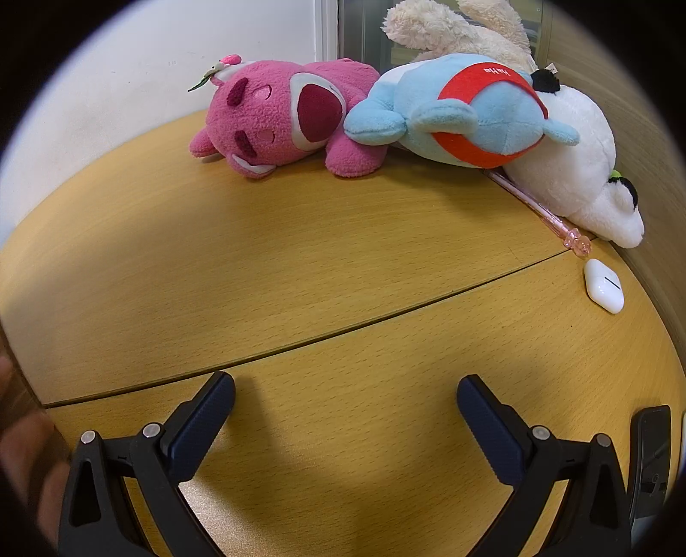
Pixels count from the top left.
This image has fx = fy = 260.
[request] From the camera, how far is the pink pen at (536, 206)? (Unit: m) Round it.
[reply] 0.20 metres
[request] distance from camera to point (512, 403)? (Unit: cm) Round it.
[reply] 10 centimetres
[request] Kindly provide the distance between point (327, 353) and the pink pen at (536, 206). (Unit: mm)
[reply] 241 millimetres
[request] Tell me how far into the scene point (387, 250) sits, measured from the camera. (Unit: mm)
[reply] 164 millimetres
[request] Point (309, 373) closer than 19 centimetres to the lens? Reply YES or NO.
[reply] YES
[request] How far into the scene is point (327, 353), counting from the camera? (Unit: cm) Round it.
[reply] 12 centimetres
